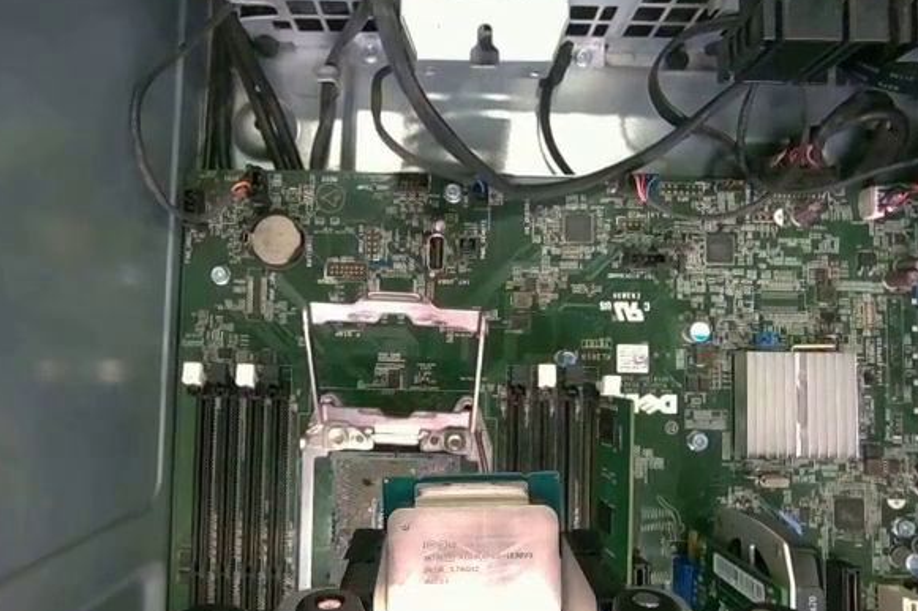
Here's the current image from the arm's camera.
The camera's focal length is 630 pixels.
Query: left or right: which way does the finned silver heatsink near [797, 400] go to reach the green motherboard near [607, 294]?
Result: Left.
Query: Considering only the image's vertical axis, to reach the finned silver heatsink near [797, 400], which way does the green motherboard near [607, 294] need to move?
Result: Down.
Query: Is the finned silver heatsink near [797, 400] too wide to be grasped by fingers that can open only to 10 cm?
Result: No.
